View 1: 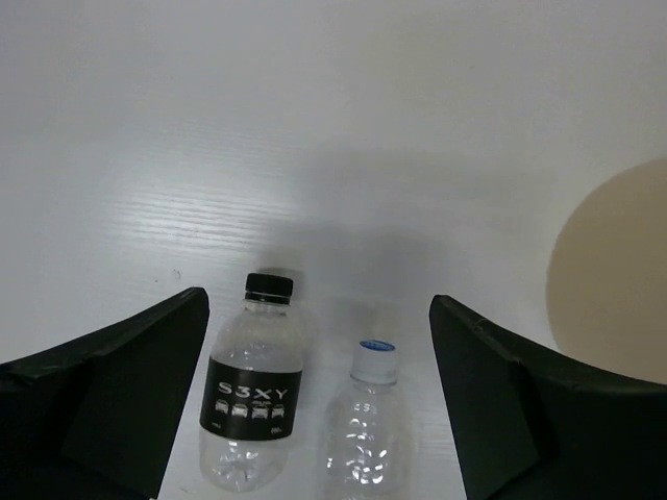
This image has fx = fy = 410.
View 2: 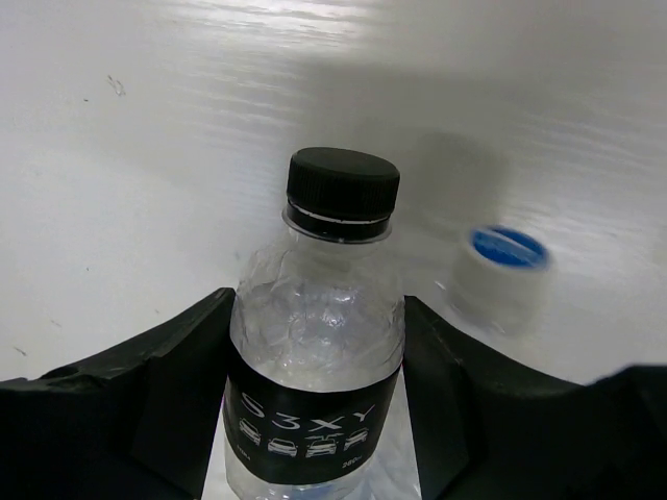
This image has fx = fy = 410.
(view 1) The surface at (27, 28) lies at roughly 0.280 m from the camera.
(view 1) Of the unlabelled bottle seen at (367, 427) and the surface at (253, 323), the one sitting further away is the unlabelled bottle seen at (367, 427).
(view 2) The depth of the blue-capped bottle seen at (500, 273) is 0.183 m.
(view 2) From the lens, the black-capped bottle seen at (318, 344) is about 0.115 m away.
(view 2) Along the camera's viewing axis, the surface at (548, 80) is 0.138 m out.
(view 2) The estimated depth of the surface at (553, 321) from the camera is 0.194 m.
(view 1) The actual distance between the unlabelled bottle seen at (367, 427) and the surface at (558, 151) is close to 0.259 m.
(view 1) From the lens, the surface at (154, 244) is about 0.297 m away.
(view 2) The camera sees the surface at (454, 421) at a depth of 0.080 m.
